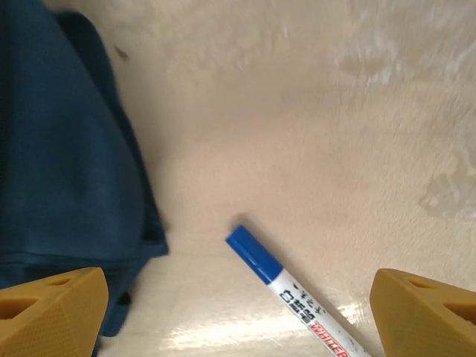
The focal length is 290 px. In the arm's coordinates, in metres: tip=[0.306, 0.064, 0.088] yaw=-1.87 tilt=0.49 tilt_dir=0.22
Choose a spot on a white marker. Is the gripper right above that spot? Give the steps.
White marker: at (293, 291)
Going straight down, the gripper lands at: (275, 236)
Error right in the picture: about 0.011 m
Error up in the picture: about -0.026 m
Picture right, in the arm's axes = (cos(yaw), sin(yaw)) = (cos(-1.87), sin(-1.87)) = (-0.295, -0.956)
Picture up, in the arm's axes = (-sin(yaw), cos(yaw)) = (0.956, -0.295)
Move = error right * picture right + error up * picture up = 0.011 * (-0.295, -0.956) + (-0.026) * (0.956, -0.295) = (-0.028, -0.003) m
Target = tip + move = (0.306, 0.064) + (-0.028, -0.003) = (0.278, 0.061) m
Length of the move = sqrt((-0.028)^2 + (-0.003)^2) = 0.028 m
Lined up (within 0.02 m)? 0.028 >= 0.02, so no
